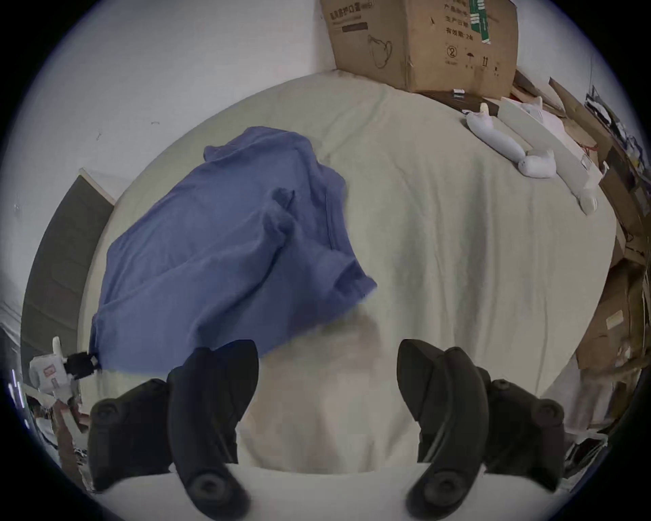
What is the distance between the camera and pixel (439, 221)?
=> Approximately 7 in.
Camera distance of pixel (333, 360)?
=> Approximately 5 in.
Give me the range from the camera to pixel (190, 244).
=> Approximately 9 in.
what depth is pixel (387, 308) at
=> Approximately 6 in.
Checking: how far is pixel (288, 171) from my camera right now?
=> Approximately 9 in.
